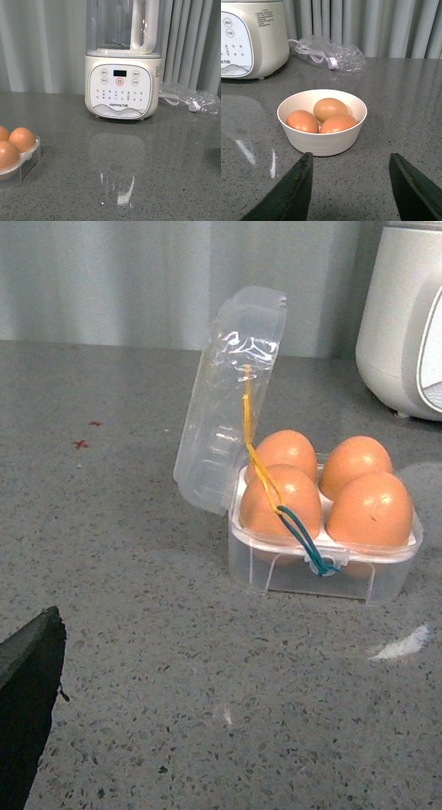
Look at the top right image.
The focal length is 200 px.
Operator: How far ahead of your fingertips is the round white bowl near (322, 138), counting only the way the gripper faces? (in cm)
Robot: That'd be 10.0 cm.
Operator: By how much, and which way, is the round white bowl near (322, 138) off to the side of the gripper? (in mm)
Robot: Looks like 19 mm to the left.
